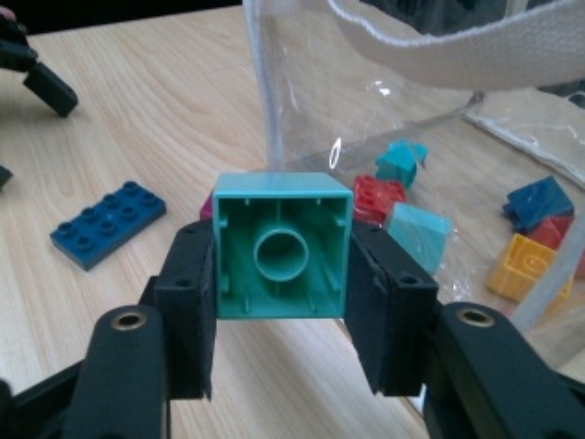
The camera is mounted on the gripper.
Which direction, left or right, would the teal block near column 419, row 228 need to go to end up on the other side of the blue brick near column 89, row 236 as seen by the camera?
left
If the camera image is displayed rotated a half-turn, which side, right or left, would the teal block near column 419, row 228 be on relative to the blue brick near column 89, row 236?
left
